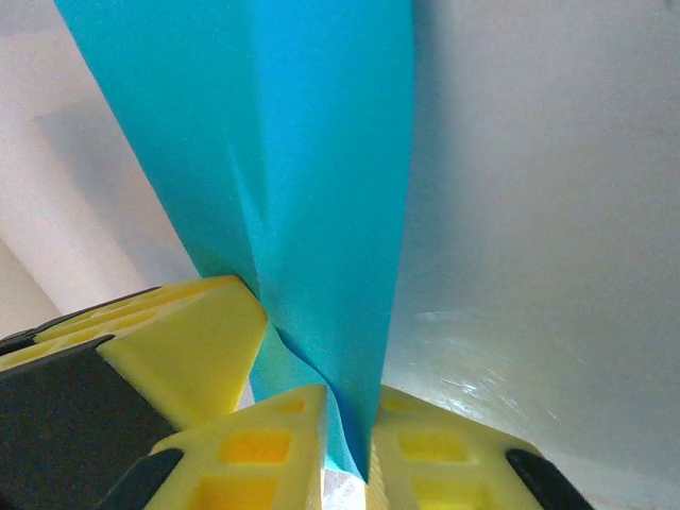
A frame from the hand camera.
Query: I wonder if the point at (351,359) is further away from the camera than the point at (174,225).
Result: Nope
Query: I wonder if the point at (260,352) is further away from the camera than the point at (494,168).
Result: Yep
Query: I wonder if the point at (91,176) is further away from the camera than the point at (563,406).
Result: Yep
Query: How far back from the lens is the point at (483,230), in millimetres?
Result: 63 mm
